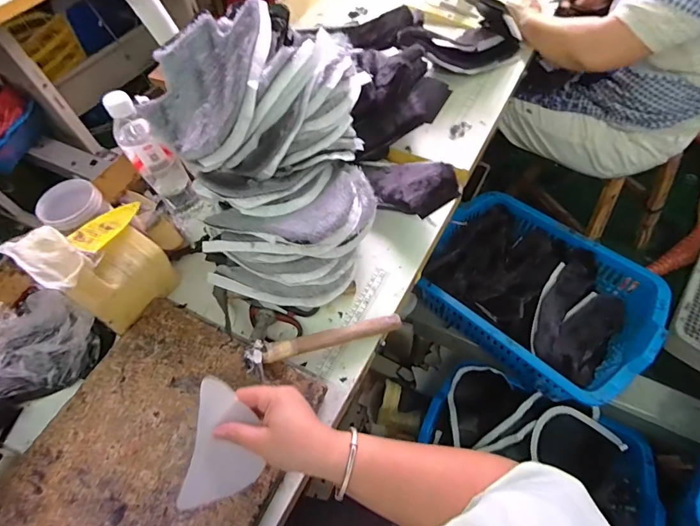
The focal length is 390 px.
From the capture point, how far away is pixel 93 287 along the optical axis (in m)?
0.461

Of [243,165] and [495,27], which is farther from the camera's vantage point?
[495,27]

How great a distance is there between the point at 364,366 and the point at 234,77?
39.6cm

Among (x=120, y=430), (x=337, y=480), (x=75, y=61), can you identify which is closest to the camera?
(x=337, y=480)

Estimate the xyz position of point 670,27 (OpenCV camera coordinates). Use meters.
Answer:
(0.520, -0.380, 0.629)

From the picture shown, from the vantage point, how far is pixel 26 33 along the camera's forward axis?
159.5 cm

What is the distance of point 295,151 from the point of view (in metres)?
0.538

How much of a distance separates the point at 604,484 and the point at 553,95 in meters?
0.897

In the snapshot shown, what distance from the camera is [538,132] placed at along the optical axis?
3.222 feet

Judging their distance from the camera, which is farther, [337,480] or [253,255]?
[253,255]

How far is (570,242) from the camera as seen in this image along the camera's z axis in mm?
1000

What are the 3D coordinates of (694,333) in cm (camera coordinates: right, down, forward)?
(110.3, 22.7, 123.9)

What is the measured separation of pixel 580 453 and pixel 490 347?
300mm

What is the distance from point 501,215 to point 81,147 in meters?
1.737

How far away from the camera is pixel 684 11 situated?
0.606m

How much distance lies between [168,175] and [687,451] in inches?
55.13

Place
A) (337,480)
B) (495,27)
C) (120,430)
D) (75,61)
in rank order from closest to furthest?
(337,480), (120,430), (495,27), (75,61)

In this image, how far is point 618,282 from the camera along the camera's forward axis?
3.203ft

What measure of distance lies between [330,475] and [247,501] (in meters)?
0.135

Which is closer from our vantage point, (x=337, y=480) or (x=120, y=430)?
(x=337, y=480)

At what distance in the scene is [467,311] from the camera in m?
0.907

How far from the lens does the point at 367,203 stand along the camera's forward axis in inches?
22.44

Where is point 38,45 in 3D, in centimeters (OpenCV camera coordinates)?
(-131.1, -91.1, 161.7)
